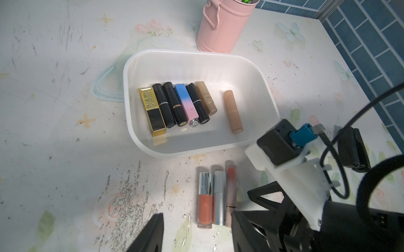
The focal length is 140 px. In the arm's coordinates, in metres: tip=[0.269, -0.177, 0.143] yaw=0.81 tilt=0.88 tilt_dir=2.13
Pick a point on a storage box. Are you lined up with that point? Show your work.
Storage box: at (125, 87)
Where the gripper would land, going straight down: (171, 203)
Offset right in the picture ≈ -0.079 m
Offset up in the picture ≈ 0.140 m
Picture right, in the arm's axes = (cos(yaw), sin(yaw)) = (cos(0.81), sin(0.81)) = (0.689, 0.724)
Picture up, in the arm's axes = (-sin(yaw), cos(yaw)) = (-0.724, 0.689)
Move = offset right × picture right + offset up × picture up = -0.079 × (0.689, 0.724) + 0.140 × (-0.724, 0.689) = (-0.156, 0.039) m
Goal = tip + move = (0.269, -0.177) + (-0.156, 0.039) = (0.113, -0.138) m
Distance to move = √((-0.156)² + 0.039²) = 0.161 m
Lined up (within 0.02 m)? 0.161 ≥ 0.02, so no
